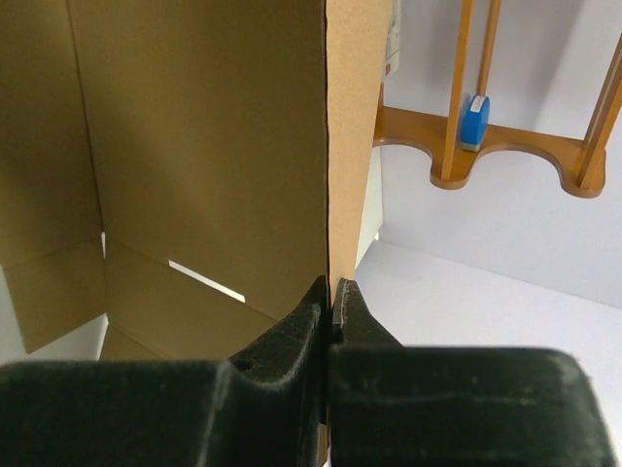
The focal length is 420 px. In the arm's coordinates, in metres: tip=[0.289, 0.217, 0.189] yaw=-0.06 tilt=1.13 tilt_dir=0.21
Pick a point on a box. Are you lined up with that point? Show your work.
Box: at (155, 125)
Spot straight below the gripper: (33, 178)
Error right in the image ≈ 0.031 m
Error up in the image ≈ 0.027 m
Image right, in the arm's axes = (cos(yaw), sin(yaw)) = (cos(-0.06), sin(-0.06)) = (0.998, -0.060)
Image up, in the arm's axes = (-sin(yaw), cos(yaw)) = (0.060, 0.998)
Move = error right × image right + error up × image up = 0.031 × (0.998, -0.060) + 0.027 × (0.060, 0.998) = (0.033, 0.025) m
New position = tip + move = (0.289, 0.217) + (0.033, 0.025) = (0.322, 0.242) m
Distance to move = √(0.033² + 0.025²) = 0.041 m
Lined up (within 0.02 m)? 0.041 ≥ 0.02, so no
